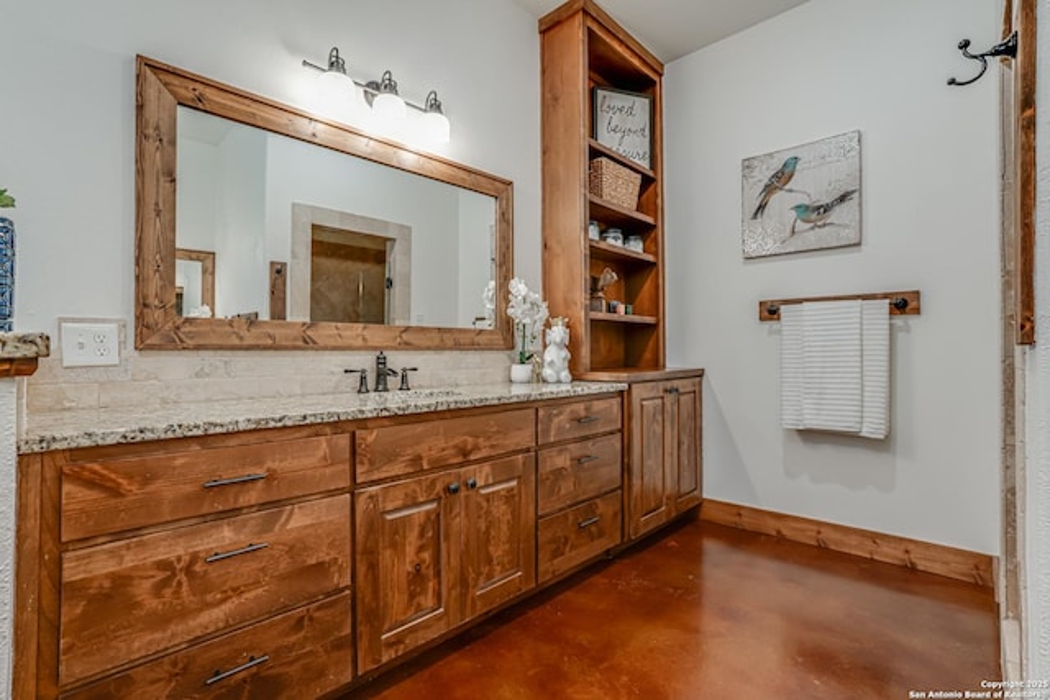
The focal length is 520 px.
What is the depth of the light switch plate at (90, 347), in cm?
143.6
